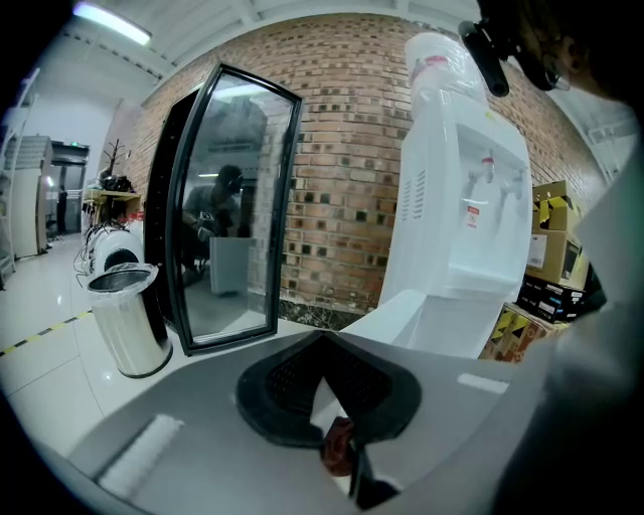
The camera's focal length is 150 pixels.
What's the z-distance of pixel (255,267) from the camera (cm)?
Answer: Approx. 54.7 cm
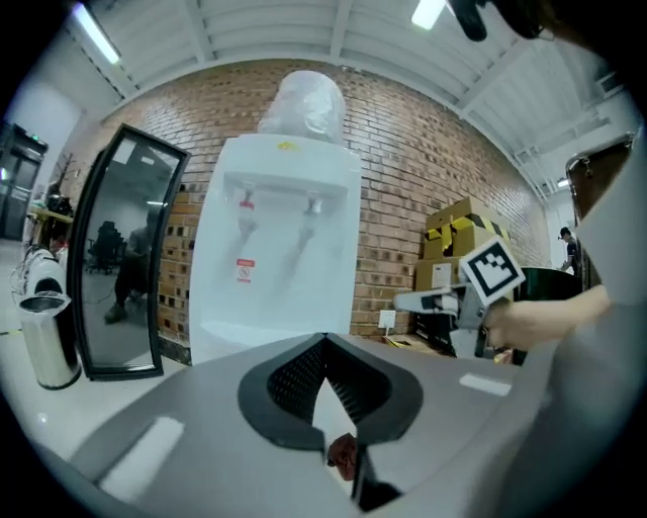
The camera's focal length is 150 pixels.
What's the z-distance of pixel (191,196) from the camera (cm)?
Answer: Approx. 61.5 cm
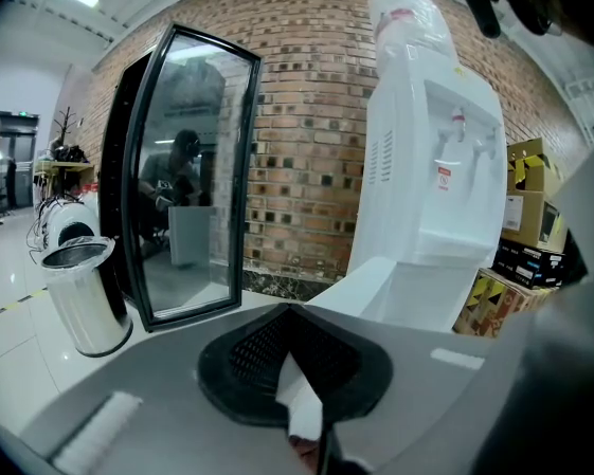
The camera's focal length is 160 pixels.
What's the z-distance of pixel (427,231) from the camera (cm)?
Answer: Approx. 24.4 cm
